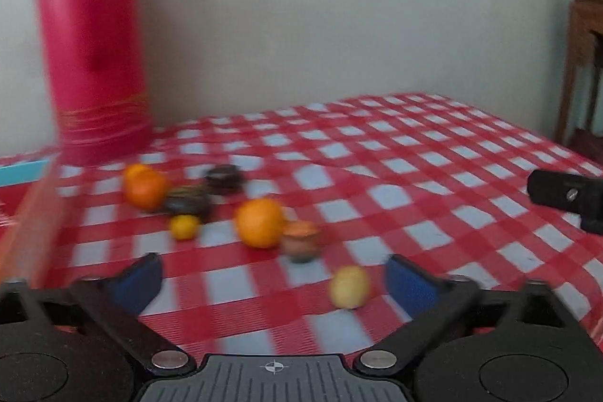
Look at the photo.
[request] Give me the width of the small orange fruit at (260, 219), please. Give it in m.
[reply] Looks like 0.037 m.
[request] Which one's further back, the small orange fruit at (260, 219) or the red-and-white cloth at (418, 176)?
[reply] The red-and-white cloth is more distant.
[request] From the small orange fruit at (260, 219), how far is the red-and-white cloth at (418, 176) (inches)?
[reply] The distance is about 8.0 in.
